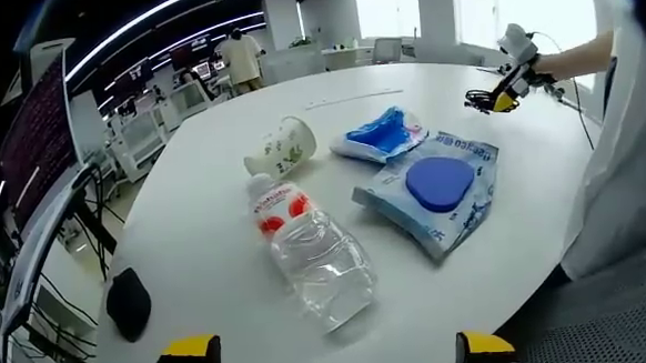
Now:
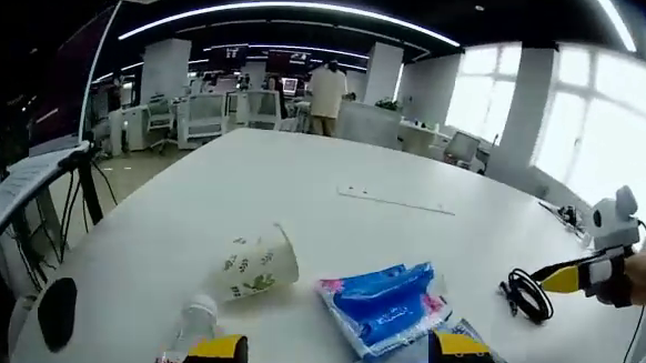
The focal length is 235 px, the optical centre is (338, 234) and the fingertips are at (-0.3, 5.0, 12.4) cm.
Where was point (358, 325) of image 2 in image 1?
[371, 146]
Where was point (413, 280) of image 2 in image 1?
[392, 118]
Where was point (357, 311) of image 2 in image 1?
[366, 141]
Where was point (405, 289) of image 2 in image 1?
[390, 124]
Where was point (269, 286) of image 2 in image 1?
[299, 159]
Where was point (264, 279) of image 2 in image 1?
[295, 150]
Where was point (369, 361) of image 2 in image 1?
[391, 163]
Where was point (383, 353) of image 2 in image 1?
[398, 154]
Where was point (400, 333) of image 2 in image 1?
[400, 145]
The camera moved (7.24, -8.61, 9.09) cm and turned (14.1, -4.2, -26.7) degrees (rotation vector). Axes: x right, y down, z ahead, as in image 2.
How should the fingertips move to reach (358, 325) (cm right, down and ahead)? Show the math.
In image 1: (371, 146)
Lens distortion: too large to triangulate
Depth by eye ~ 19.4 cm
Right of the camera ~ 1.7 cm
Down from the camera ~ 8.0 cm
From the fingertips = (right, down, depth) - fingertips = (1.7, 8.0, 19.4) - (-0.3, 5.0, 12.4) = (2.0, 3.0, 7.0) cm
If I closed now, would that point be between the fingertips? no
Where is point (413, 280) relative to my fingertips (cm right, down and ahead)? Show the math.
In image 1: (392, 118)
Lens distortion: too large to triangulate
Depth by eye ~ 23.8 cm
Right of the camera ~ 8.0 cm
Down from the camera ~ 4.9 cm
From the fingertips = (right, down, depth) - fingertips = (8.0, 4.9, 23.8) - (-0.3, 5.0, 12.4) = (8.3, -0.1, 11.4) cm
If I closed now, would that point be between the fingertips? no
